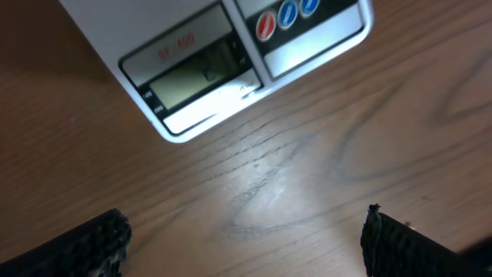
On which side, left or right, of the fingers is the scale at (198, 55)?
Left
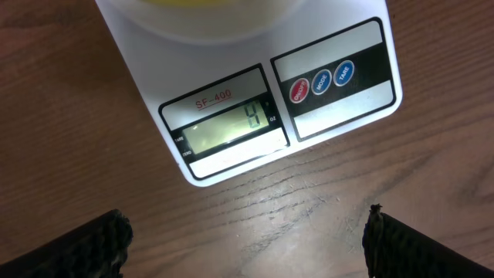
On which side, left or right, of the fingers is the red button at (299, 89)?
Right
